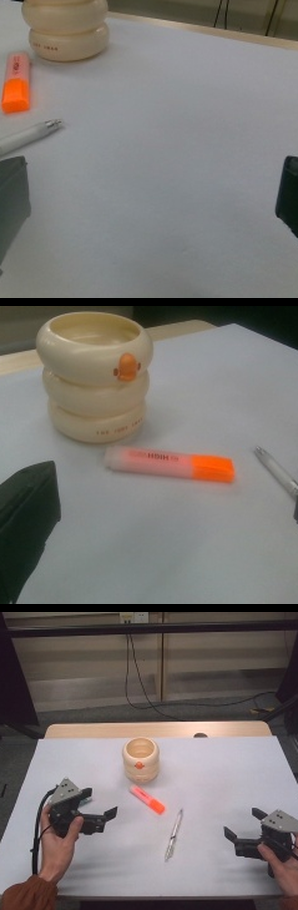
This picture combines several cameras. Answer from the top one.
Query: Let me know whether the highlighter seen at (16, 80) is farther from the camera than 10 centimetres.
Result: Yes
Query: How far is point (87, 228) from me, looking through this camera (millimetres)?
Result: About 155 millimetres
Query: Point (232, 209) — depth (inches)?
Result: About 6.7 inches
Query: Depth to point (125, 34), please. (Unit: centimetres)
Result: About 40.0 centimetres
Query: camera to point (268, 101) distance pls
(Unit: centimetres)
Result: About 26.6 centimetres
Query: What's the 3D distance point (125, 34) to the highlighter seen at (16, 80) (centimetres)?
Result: About 19.9 centimetres
